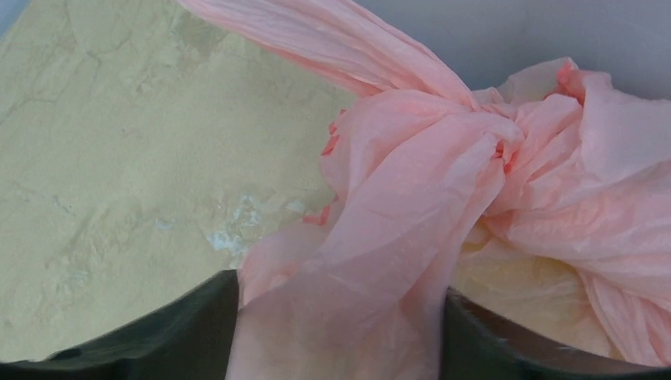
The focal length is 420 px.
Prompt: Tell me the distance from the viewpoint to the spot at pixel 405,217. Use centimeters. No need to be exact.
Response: Around 12 cm.

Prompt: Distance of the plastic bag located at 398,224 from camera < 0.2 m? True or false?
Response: true

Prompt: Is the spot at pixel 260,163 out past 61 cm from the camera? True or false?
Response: false

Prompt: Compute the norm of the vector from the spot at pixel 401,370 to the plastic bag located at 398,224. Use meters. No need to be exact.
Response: About 0.04 m.

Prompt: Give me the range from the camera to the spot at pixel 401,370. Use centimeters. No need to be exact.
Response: I'd say 11 cm.

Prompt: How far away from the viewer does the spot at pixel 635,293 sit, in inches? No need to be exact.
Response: 6 in.

